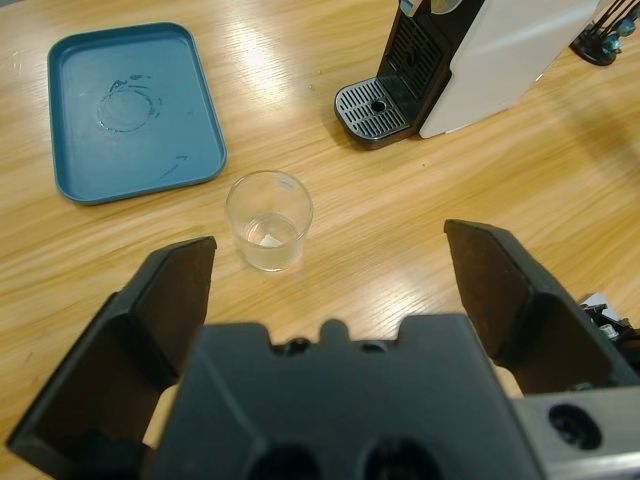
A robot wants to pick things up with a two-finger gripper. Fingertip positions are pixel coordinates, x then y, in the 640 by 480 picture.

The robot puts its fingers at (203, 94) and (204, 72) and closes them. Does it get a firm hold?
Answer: No

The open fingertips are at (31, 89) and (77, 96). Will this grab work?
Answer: Yes

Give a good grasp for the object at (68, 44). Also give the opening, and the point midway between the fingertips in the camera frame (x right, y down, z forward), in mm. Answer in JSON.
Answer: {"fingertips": [[43, 105], [65, 102]], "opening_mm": 24, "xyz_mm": [-310, -177, 330]}

